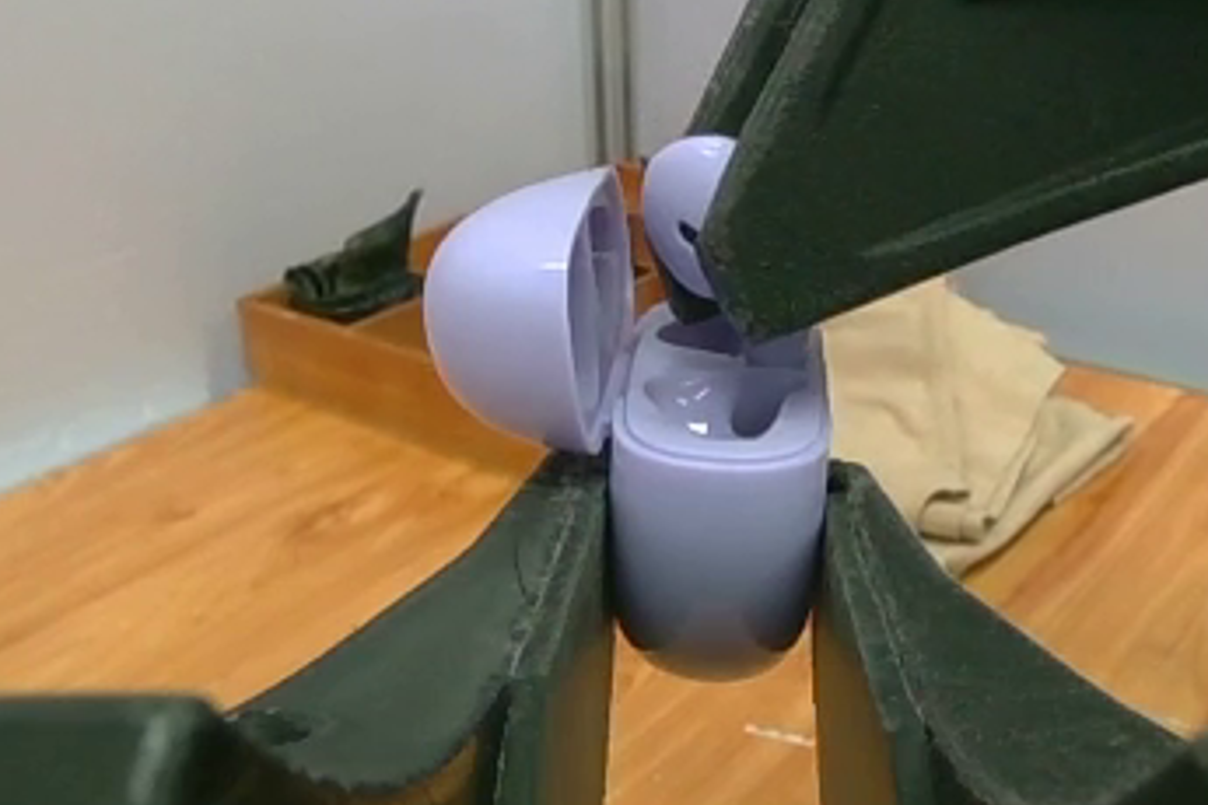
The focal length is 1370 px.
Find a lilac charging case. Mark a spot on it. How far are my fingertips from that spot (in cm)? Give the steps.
Where the fingertips would meet: pixel (715, 480), depth ≈ 14.9 cm
Lilac charging case: pixel (712, 421), depth ≈ 12.4 cm
Forward = object depth − fingertip depth = 12.4 − 14.9 = -2.5 cm
Right of the fingertips ≈ 0.0 cm
Down from the fingertips ≈ -0.8 cm
Distance = √(forward² + right² + down²) = √((-2.5)² + 0.0² + (-0.8)²) = 2.6 cm
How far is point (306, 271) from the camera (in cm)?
77.5
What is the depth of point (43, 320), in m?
0.700
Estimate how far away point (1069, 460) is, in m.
0.655
